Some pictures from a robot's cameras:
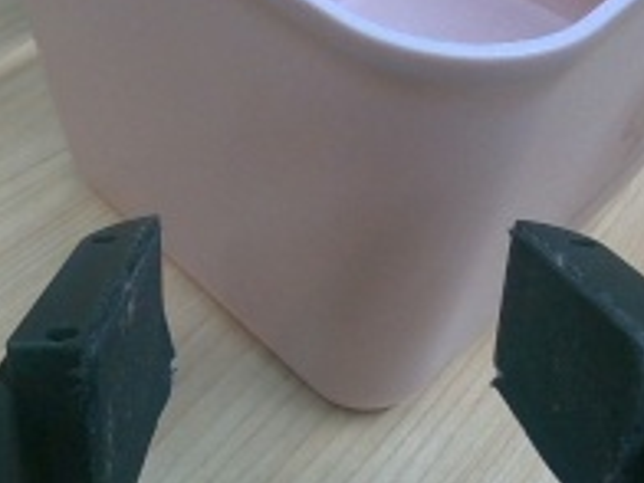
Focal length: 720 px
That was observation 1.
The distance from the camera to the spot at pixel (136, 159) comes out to 0.196 m.
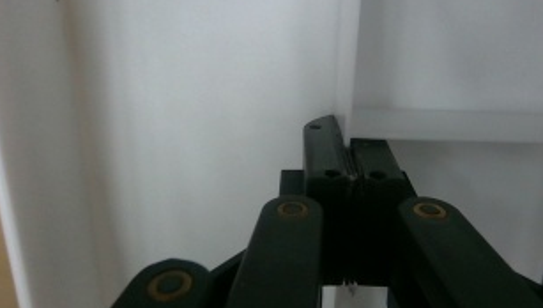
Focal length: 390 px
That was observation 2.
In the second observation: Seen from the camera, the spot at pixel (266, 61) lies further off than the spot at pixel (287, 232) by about 0.071 m.
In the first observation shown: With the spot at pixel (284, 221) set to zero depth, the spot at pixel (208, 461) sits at 0.034 m.
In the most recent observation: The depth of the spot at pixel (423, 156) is 0.156 m.
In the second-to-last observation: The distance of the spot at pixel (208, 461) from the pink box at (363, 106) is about 0.116 m.
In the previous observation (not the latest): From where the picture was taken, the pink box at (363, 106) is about 0.117 m away.
